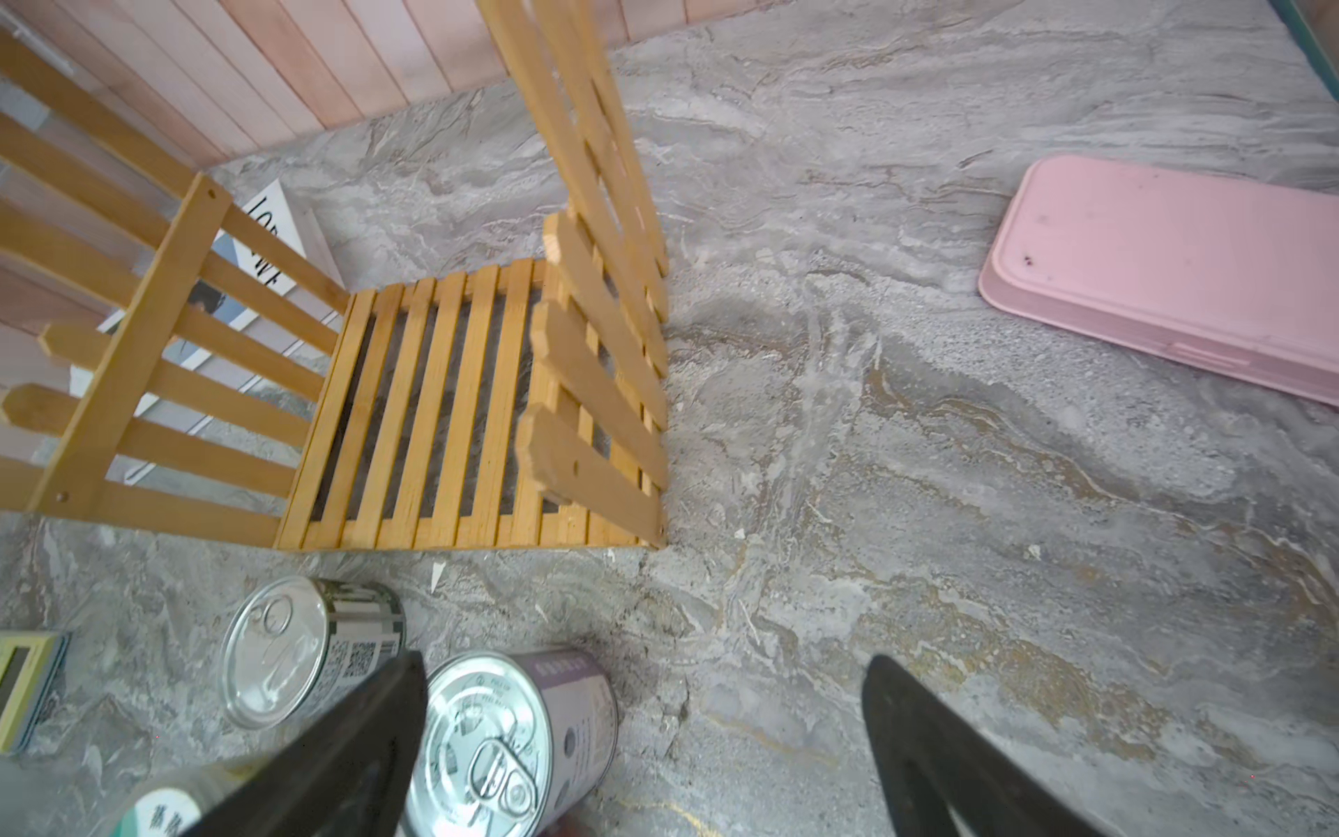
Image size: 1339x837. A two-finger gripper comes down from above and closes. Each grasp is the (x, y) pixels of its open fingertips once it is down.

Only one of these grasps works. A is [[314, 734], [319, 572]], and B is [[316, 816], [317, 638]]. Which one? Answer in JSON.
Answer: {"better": "A", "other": "finger_hits_object"}

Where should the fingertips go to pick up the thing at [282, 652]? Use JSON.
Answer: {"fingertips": [[301, 738], [335, 568]]}

